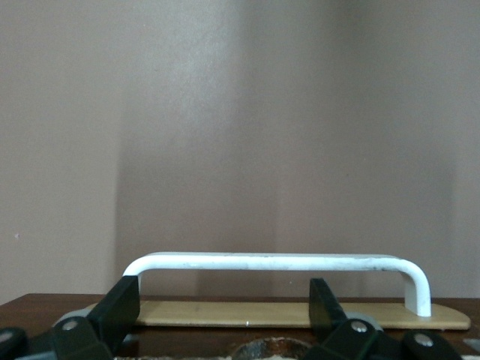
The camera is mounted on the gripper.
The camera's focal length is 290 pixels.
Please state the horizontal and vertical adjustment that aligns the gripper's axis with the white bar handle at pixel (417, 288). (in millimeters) 107 mm to the right, 4 mm up.
